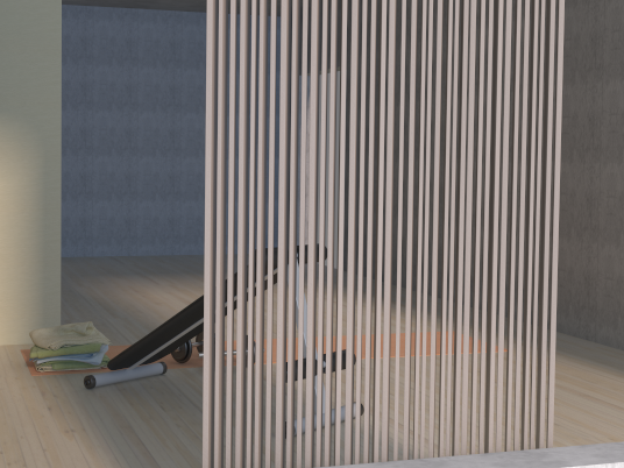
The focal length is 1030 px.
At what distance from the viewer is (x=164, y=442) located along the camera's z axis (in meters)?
4.06

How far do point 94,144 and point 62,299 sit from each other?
3702 millimetres

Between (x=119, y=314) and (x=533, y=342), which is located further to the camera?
(x=119, y=314)

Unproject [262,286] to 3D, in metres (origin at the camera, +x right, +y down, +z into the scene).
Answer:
(-0.14, 0.15, 2.86)

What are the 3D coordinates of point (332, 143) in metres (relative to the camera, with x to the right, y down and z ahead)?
(0.06, -0.25, 2.88)

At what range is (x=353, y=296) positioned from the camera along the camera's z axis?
295 cm

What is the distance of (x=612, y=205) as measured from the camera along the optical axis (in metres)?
6.35

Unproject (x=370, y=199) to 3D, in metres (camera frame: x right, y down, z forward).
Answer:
(0.17, -0.10, 2.93)

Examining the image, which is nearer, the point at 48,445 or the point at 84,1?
the point at 48,445

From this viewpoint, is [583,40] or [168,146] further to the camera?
[168,146]

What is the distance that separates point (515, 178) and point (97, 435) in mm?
2047

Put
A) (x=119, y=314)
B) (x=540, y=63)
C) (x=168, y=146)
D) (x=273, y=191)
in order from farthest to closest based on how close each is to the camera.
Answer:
(x=168, y=146)
(x=119, y=314)
(x=540, y=63)
(x=273, y=191)

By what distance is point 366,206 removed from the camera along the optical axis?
986 centimetres

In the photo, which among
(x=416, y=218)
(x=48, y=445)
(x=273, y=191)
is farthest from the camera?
(x=416, y=218)

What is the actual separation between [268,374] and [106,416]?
1.81 meters

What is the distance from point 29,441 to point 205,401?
151 cm

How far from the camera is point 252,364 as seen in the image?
2.86 m

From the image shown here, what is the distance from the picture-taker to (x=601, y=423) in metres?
4.54

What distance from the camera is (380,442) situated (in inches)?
163

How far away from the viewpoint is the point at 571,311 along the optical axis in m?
6.78

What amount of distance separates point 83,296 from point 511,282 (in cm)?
564

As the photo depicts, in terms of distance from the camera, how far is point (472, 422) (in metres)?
3.10

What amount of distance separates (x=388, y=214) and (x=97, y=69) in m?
8.88
